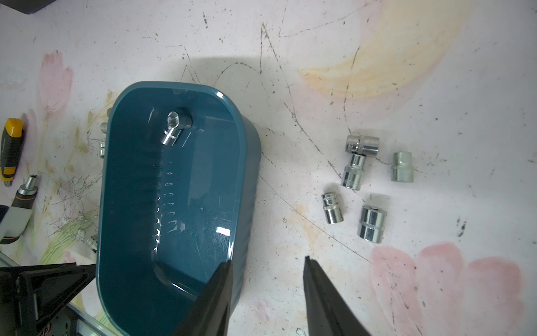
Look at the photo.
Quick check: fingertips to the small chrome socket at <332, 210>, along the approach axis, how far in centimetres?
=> 7.5 centimeters
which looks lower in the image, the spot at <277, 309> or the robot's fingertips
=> the spot at <277, 309>
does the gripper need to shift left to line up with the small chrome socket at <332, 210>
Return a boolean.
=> false
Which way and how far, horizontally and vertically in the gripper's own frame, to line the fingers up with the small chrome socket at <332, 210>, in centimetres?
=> right by 6.1 centimeters, down by 2.5 centimeters
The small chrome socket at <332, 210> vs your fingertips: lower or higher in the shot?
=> higher
